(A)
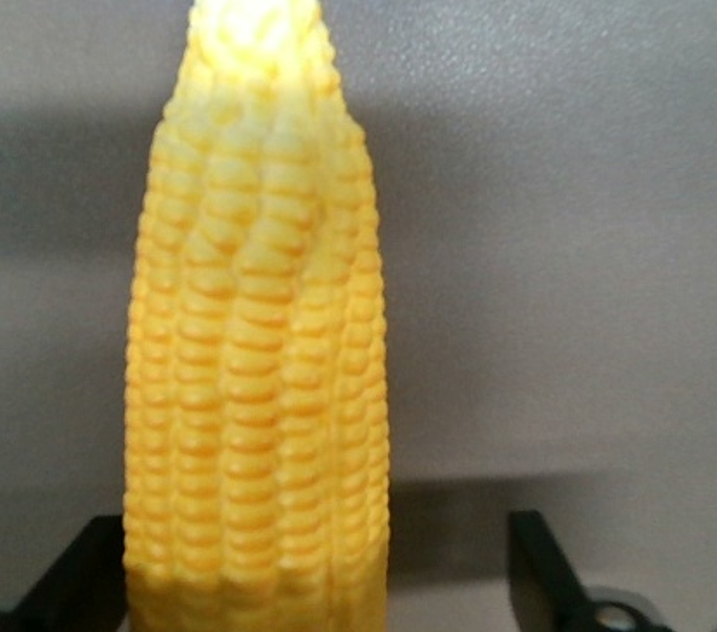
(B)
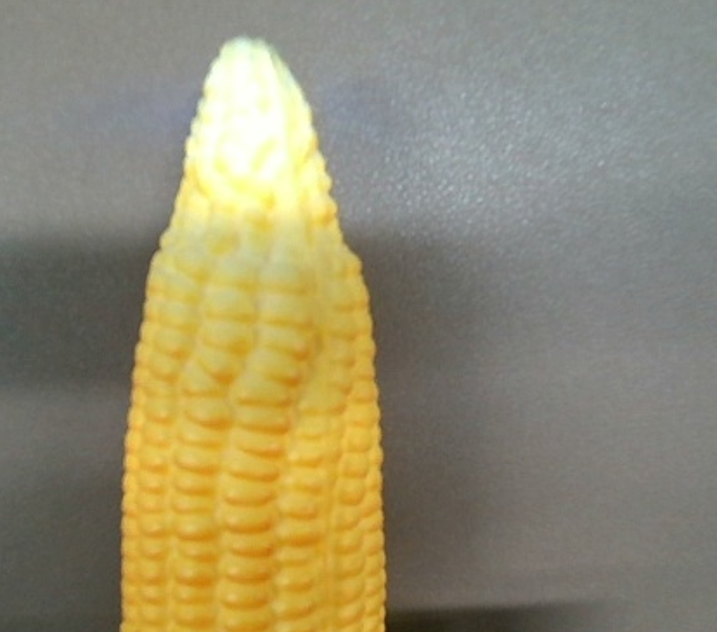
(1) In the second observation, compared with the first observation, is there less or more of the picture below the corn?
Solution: Less.
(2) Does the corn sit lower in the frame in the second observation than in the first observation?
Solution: Yes.
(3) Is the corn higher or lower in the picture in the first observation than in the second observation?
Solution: Higher.
